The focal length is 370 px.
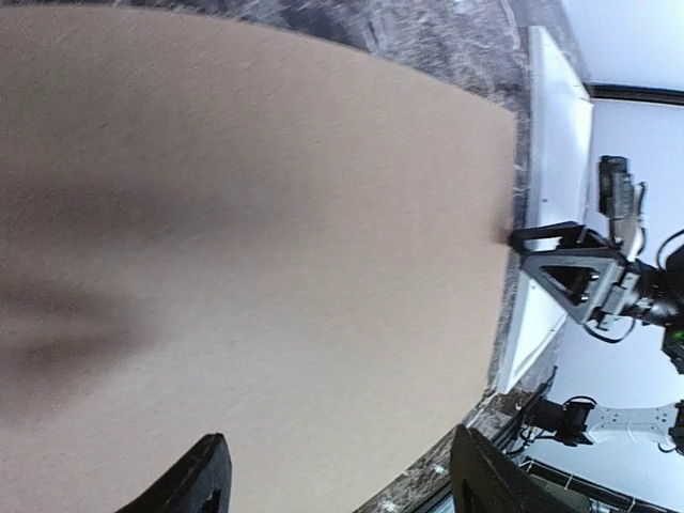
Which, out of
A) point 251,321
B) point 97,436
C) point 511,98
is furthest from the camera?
point 511,98

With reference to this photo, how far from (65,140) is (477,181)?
0.262 m

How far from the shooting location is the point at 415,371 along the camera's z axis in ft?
0.812

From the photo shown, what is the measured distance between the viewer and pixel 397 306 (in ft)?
0.706

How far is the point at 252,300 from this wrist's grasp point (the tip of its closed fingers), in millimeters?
73

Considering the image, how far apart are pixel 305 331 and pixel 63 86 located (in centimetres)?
14.0

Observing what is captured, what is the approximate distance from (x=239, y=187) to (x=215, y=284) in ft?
0.123

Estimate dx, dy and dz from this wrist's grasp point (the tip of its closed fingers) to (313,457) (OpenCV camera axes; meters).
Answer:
(-0.013, 0.062, 0.098)

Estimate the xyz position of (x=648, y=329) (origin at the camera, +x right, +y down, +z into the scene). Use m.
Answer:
(0.754, 0.172, 0.639)

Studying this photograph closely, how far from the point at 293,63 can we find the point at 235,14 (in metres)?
0.032

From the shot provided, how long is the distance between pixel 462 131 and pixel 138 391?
244 millimetres

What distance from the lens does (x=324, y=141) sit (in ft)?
0.511

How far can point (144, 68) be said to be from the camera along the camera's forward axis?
0.098 meters

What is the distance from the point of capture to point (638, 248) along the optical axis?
0.240 m

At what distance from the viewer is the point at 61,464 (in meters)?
0.096

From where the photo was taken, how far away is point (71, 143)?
0.088m

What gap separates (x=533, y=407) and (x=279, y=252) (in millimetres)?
711

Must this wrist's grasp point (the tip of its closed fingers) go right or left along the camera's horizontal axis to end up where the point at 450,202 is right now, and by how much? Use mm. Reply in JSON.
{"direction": "right", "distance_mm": 77}

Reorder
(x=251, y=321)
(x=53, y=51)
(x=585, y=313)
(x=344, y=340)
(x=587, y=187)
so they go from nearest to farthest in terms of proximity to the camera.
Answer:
(x=53, y=51) < (x=251, y=321) < (x=344, y=340) < (x=585, y=313) < (x=587, y=187)

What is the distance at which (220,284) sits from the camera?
5.28 inches

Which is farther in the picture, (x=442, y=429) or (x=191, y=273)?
(x=442, y=429)

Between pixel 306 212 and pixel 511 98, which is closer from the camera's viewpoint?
pixel 306 212

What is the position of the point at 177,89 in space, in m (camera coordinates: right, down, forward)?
(-0.052, -0.057, 0.108)

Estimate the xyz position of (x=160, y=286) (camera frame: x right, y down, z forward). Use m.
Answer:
(-0.060, 0.010, 0.118)

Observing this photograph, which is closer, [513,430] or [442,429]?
[442,429]

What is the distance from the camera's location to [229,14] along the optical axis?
0.113 m

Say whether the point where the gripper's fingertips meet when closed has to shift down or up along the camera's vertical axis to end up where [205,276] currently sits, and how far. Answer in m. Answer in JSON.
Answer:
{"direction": "up", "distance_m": 0.047}
